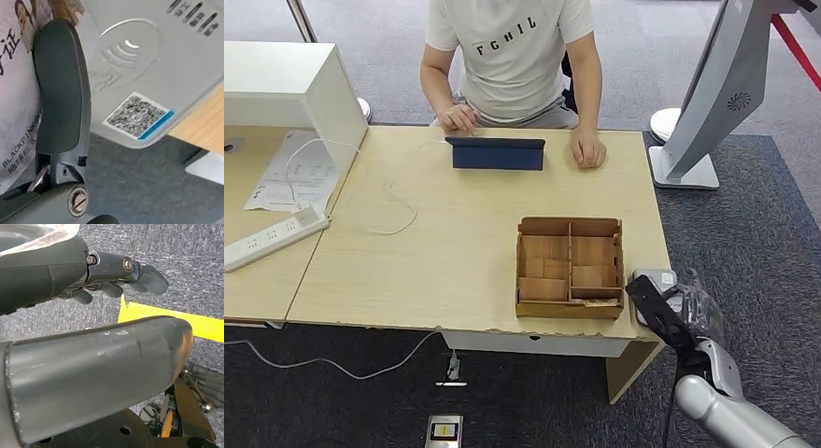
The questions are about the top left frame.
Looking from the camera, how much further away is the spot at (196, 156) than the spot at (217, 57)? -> Close to 1390 millimetres.
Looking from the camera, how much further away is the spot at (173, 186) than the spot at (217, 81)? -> Close to 1506 millimetres.
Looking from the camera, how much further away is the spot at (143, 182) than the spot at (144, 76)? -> Close to 1449 millimetres.
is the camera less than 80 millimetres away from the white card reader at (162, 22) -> No.
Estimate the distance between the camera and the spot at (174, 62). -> It's roughly 168 millimetres from the lens.
